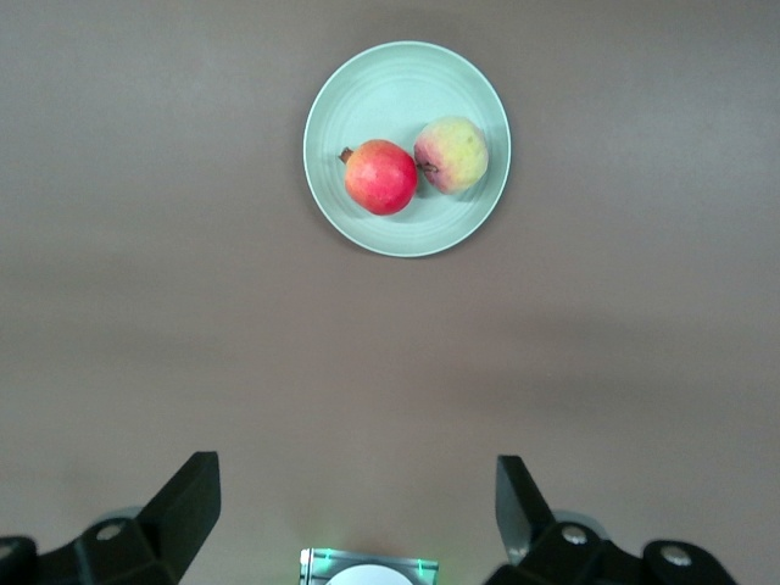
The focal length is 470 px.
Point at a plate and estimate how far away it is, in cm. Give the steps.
Pixel: (399, 85)
Opposite edges: (407, 42), (407, 256)
Size in pixels = 256 − 42 = 214 px
Actual size ≈ 22.7 cm
Distance = focal length × actual size / size in pixels = 470 × 22.7 / 214 = 49.9 cm
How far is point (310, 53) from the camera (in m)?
0.51
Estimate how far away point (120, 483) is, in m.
0.64
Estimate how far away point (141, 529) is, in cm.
11.2
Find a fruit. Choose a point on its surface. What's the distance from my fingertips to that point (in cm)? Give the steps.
Where the fingertips would meet: pixel (362, 466), depth ≈ 16.4 cm
Fruit: pixel (451, 149), depth ≈ 46.5 cm
Forward = object depth − fingertip depth = 46.5 − 16.4 = 30.1 cm
Right of the fingertips ≈ 6.8 cm
Down from the fingertips ≈ -20.3 cm
Straight-line distance = √(forward² + right² + down²) = √(30.1² + 6.8² + (-20.3)²) = 36.9 cm
